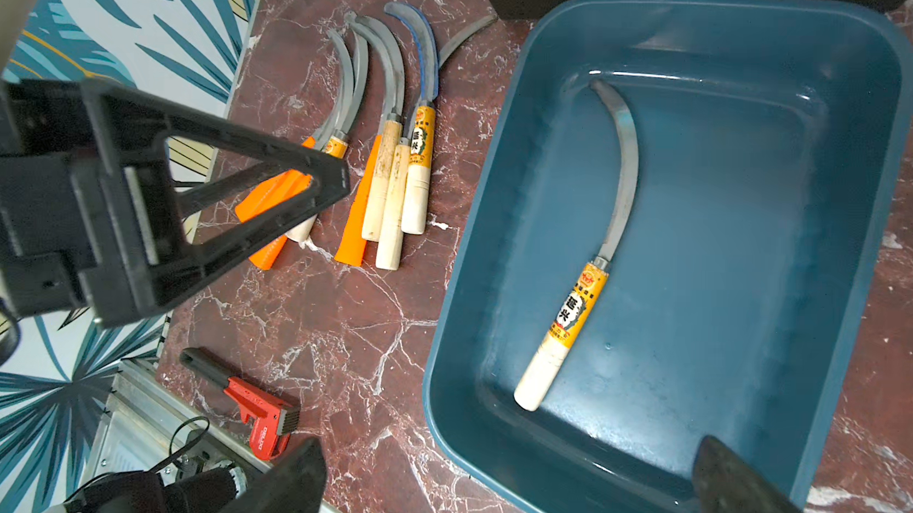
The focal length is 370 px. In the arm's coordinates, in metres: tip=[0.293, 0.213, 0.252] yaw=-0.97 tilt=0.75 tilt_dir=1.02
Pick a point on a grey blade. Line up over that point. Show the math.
Grey blade: pixel (615, 103)
Spot straight below the gripper: (606, 368)
Offset right in the picture ≈ 0.019 m
Offset up in the picture ≈ 0.215 m
Picture right, in the arm's axes = (cos(yaw), sin(yaw)) = (cos(-0.97), sin(-0.97)) = (0.565, -0.825)
Picture up, in the arm's axes = (-sin(yaw), cos(yaw)) = (0.825, 0.565)
Move = offset right × picture right + offset up × picture up = 0.019 × (0.565, -0.825) + 0.215 × (0.825, 0.565) = (0.188, 0.106) m
Target = tip + move = (0.293, 0.213) + (0.188, 0.106) = (0.481, 0.319) m
Distance to move = √(0.188² + 0.106²) = 0.216 m
Lined up before the move (within 0.02 m)? 0.216 ≥ 0.02, so no
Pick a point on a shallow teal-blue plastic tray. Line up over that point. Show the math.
Shallow teal-blue plastic tray: pixel (769, 91)
Spot straight below the gripper: (606, 368)
Offset right in the picture ≈ 0.134 m
Offset up in the picture ≈ 0.201 m
Picture right, in the arm's axes = (cos(yaw), sin(yaw)) = (cos(-0.97), sin(-0.97)) = (0.565, -0.825)
Picture up, in the arm's axes = (-sin(yaw), cos(yaw)) = (0.825, 0.565)
Move = offset right × picture right + offset up × picture up = 0.134 × (0.565, -0.825) + 0.201 × (0.825, 0.565) = (0.242, 0.003) m
Target = tip + move = (0.293, 0.213) + (0.242, 0.003) = (0.535, 0.216) m
Distance to move = √(0.242² + 0.003²) = 0.242 m
Lined up before the move (within 0.02 m)? 0.242 ≥ 0.02, so no
